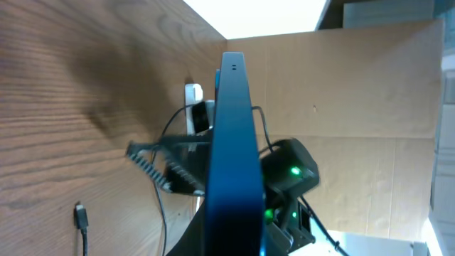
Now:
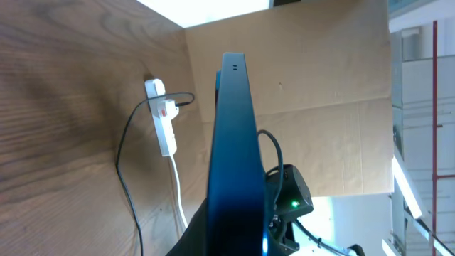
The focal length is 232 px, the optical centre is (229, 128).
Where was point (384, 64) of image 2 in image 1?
[432, 103]
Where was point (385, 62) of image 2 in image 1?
[433, 101]
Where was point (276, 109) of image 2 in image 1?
[306, 132]
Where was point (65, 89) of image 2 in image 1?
[118, 81]
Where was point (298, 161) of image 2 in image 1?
[322, 188]
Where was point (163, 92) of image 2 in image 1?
[200, 98]
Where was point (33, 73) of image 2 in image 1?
[94, 61]
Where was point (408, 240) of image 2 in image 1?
out of view
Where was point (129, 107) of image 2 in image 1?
[169, 106]
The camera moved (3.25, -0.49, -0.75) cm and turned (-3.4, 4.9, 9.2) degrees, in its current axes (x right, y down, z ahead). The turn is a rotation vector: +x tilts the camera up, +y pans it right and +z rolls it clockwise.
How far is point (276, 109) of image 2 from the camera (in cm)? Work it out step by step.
Match in image 1: (306, 132)
Lens distortion: small
Without the rotation = (306, 132) rotated by (3.4, -4.9, -9.2) degrees = (283, 108)
Disparity in x = 283 − 276 = 7 px, too small to triangulate
Depth ≈ 96.4 cm
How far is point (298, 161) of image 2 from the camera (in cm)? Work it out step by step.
Match in image 1: (322, 188)
Lens distortion: small
Without the rotation = (322, 188) rotated by (3.4, -4.9, -9.2) degrees = (306, 159)
Disparity in x = 306 − 298 = 8 px, too small to triangulate
Depth ≈ 100.3 cm
